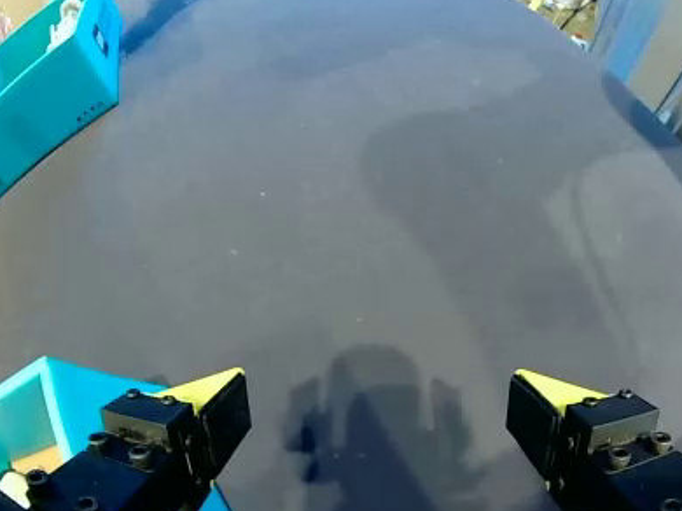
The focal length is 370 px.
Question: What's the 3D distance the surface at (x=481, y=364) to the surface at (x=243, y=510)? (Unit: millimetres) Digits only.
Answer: 221

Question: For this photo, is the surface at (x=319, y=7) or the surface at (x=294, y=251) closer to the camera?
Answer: surface at (x=294, y=251)

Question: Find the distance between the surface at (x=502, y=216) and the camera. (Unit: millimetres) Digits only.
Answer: 306

